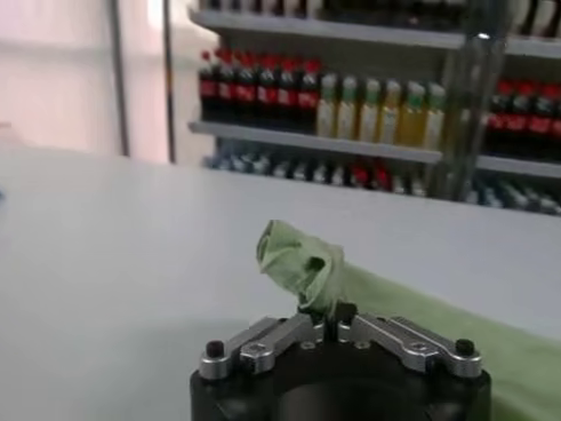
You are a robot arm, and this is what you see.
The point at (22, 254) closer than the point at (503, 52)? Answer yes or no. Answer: Yes
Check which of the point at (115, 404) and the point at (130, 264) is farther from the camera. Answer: The point at (130, 264)
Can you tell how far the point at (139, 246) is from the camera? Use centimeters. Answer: 41 centimetres
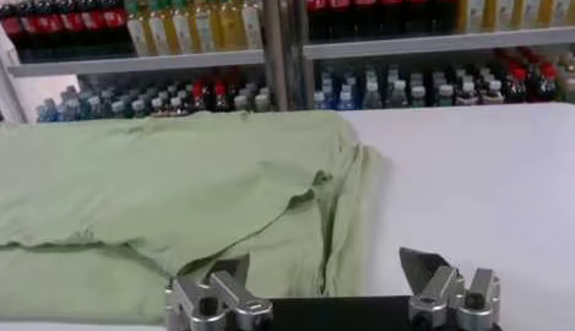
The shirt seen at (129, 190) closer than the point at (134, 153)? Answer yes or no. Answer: Yes
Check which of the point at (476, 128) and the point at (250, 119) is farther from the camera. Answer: The point at (250, 119)
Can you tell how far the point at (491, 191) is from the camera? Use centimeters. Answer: 33 centimetres
